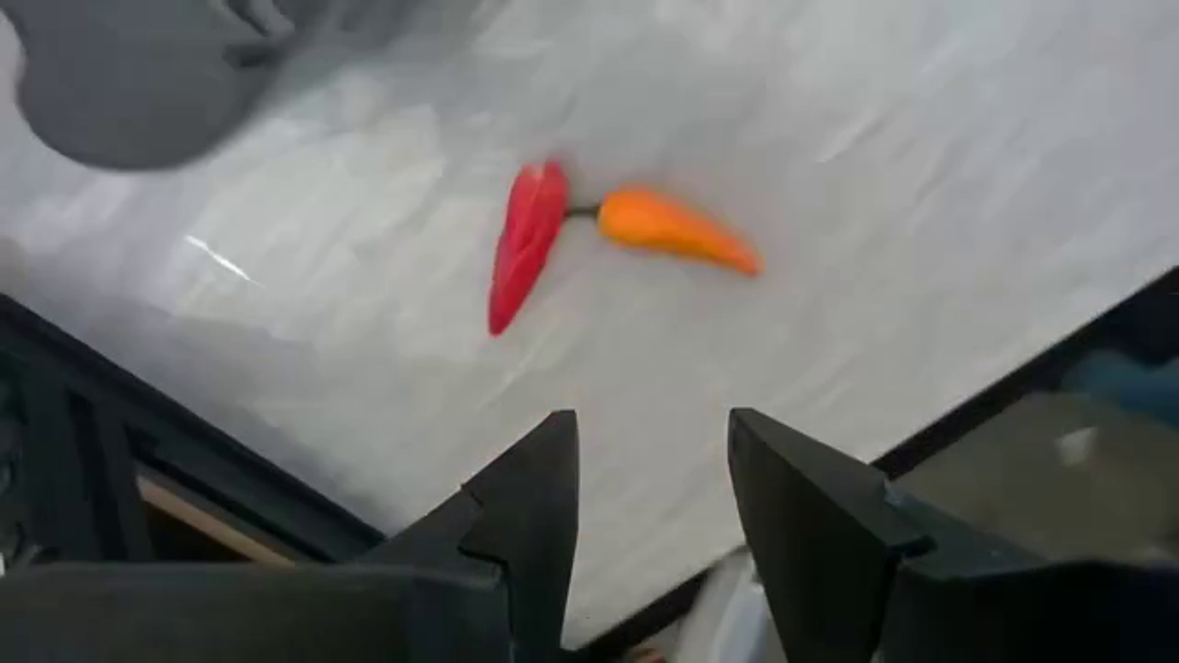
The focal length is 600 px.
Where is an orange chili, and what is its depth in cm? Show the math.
Location: (677, 225)
Edges: (675, 254), (686, 205)
Apparent size = sqrt((686 - 675)^2 + (254 - 205)^2) = 50 px
True size ≈ 1.4 cm
Depth = focal length * true size / apparent size = 600 * 1.4 / 50 = 16.8 cm
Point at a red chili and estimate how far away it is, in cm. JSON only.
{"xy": [527, 244], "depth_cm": 16.7}
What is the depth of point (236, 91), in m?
0.157
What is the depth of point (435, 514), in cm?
6.7
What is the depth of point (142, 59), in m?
0.153
